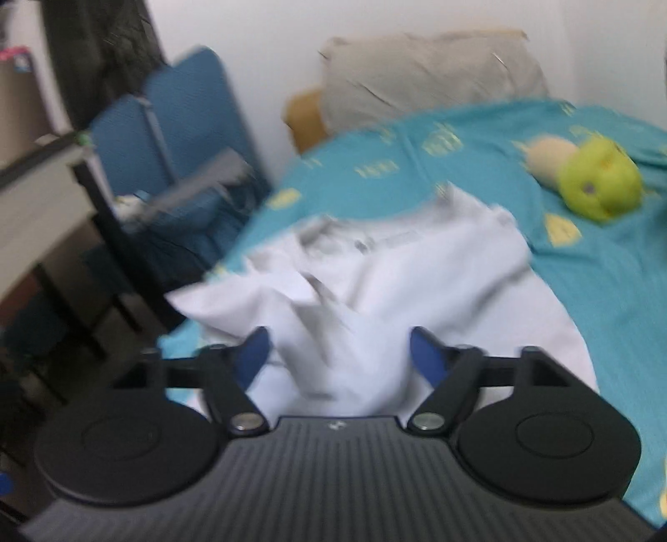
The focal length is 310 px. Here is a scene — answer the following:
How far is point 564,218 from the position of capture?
0.296 meters

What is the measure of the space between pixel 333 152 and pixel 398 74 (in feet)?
1.017

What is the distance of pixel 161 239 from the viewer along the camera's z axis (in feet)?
2.904

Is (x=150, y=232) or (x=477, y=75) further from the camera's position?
(x=150, y=232)

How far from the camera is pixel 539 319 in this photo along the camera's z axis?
0.518 feet

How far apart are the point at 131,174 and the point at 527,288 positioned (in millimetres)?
1554

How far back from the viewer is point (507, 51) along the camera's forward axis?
0.677 meters

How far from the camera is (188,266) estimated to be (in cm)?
96.9

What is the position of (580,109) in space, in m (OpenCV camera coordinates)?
(0.723, -0.450, 0.629)

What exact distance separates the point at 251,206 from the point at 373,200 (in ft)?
1.901

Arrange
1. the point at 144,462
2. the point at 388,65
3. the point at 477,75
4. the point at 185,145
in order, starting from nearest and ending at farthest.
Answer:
the point at 144,462 < the point at 477,75 < the point at 388,65 < the point at 185,145

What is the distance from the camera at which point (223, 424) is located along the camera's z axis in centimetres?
5.7

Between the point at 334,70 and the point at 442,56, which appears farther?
the point at 334,70

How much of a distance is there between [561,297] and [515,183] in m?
0.228

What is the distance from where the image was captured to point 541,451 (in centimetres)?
4.1

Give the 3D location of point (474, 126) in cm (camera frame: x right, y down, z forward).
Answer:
(32.3, -31.7, 64.1)

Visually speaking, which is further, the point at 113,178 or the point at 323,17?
the point at 113,178

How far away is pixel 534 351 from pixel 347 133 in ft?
2.920

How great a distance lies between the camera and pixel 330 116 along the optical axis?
89.5 cm

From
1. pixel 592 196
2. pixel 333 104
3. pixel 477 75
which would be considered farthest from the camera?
pixel 333 104

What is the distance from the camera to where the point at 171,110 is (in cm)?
105.2

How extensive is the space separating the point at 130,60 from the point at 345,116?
121.0 centimetres

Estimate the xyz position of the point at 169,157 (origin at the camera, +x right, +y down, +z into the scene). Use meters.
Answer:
(-0.783, -0.468, 1.217)
